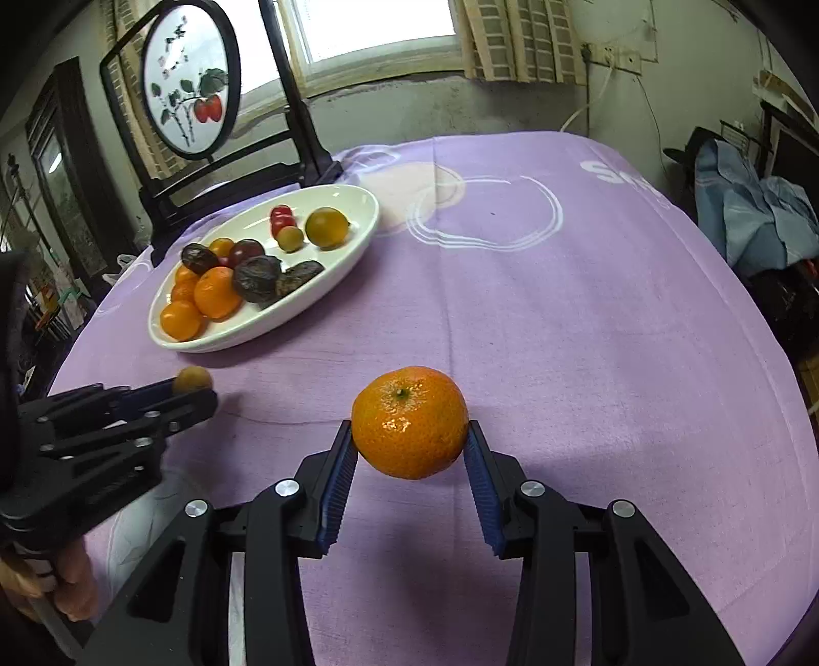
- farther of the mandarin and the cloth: the cloth
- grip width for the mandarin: 4.2 cm
